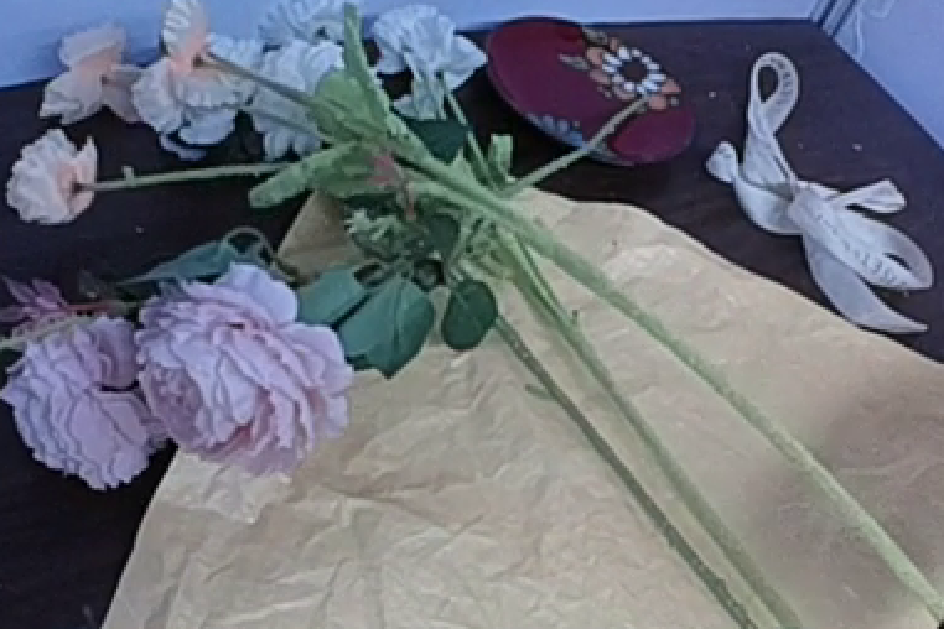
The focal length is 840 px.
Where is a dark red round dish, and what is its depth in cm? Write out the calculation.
Pixel: (561, 70)
Edge pixels: (488, 39), (690, 140)
Span in pixels = sqrt((690 - 488)**2 + (140 - 39)**2) = 226 px
Actual span ~ 15.4 cm
Depth = focal length * actual span / span in pixels = 840 * 15.4 / 226 = 57.2 cm
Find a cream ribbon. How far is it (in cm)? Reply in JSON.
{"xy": [858, 256], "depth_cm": 49.1}
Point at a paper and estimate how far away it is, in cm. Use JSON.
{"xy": [434, 627], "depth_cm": 30.1}
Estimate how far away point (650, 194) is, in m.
0.52
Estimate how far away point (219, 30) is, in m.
0.51
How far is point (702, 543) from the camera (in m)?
0.35
